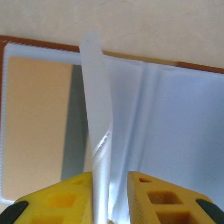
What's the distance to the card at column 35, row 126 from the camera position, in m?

0.112

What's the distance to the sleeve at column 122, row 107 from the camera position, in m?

0.097

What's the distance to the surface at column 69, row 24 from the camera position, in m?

0.101

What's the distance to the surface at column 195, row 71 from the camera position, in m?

0.097

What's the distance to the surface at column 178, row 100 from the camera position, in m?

0.095

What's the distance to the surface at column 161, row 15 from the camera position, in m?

0.096

